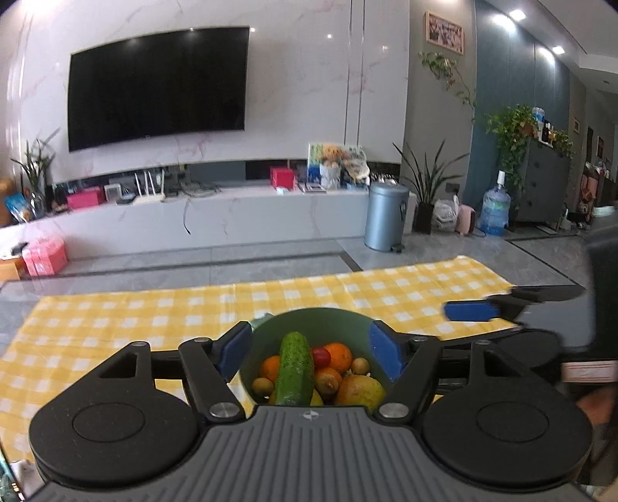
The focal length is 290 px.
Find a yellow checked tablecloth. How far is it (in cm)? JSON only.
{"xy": [116, 324], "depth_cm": 42.1}
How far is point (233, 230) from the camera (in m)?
1.677
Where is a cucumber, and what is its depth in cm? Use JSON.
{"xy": [294, 367], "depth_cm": 26.0}
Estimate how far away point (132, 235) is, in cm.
149.2
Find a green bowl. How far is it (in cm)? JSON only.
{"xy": [332, 321], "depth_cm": 38.6}
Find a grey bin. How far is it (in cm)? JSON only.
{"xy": [386, 216], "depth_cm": 166.1}
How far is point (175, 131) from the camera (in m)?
1.469
